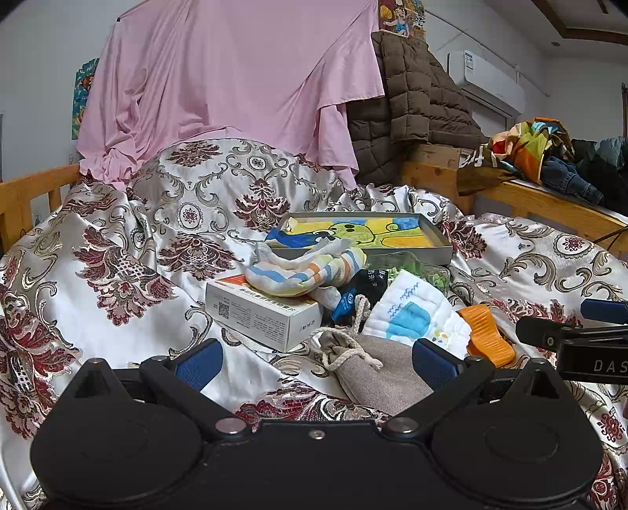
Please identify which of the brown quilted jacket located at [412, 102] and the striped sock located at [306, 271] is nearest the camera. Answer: The striped sock is closest.
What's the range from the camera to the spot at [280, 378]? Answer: It's 8.9 in away.
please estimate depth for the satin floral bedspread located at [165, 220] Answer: Approximately 23.6 in.
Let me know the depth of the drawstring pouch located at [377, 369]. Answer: Looks like 10.3 in.
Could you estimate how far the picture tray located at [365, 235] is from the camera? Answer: It's 26.2 in away.
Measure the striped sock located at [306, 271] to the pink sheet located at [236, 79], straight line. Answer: approx 42.8 in
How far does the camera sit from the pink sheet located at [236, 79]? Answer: Estimated at 38.8 in.
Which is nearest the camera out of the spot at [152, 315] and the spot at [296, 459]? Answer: Going with the spot at [296, 459].
